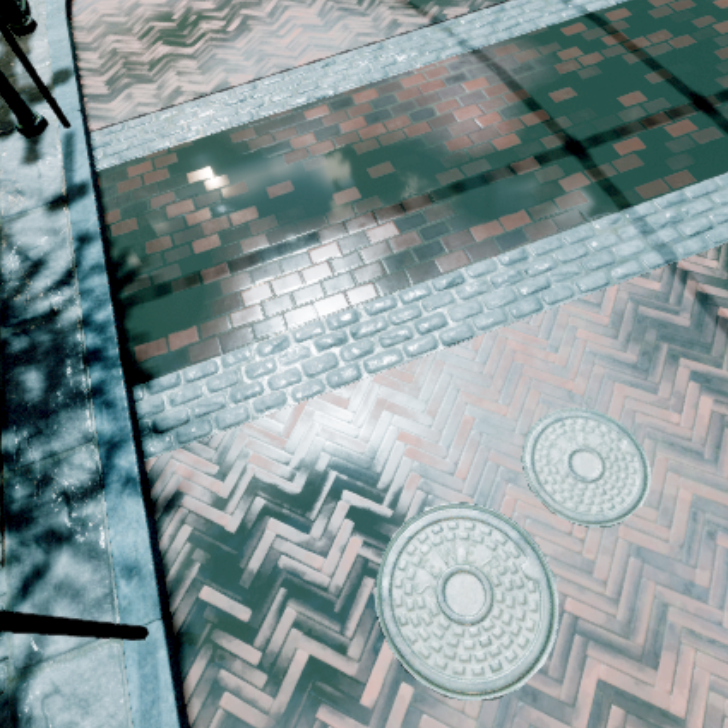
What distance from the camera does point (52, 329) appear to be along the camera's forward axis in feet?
14.0

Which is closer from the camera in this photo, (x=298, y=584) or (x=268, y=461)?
(x=298, y=584)

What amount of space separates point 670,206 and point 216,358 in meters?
3.85

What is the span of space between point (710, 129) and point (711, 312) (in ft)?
6.48

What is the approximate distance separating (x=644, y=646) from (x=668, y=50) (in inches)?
212

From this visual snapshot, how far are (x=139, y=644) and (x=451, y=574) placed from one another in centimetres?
183

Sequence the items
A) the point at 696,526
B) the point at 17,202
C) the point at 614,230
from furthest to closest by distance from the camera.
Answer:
the point at 17,202
the point at 614,230
the point at 696,526

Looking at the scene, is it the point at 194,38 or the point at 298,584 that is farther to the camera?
the point at 194,38

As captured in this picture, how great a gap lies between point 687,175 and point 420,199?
7.38ft

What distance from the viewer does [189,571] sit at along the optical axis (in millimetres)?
3474

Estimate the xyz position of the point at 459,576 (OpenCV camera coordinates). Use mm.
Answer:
(570, 1258, 3320)

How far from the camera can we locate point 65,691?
3.10 meters

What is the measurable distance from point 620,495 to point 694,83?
4141mm

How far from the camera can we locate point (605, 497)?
3457mm

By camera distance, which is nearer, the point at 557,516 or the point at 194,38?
the point at 557,516

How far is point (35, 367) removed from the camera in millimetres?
4105

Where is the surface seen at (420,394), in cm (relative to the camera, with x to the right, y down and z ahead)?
(40, 21, 389)

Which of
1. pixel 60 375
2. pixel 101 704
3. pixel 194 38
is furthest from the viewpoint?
pixel 194 38

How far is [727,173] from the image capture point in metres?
4.57

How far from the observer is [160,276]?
4585 millimetres

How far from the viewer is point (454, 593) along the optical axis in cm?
328

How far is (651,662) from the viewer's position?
10.0ft

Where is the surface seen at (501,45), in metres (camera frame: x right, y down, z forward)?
(1.43, -3.34, 5.63)
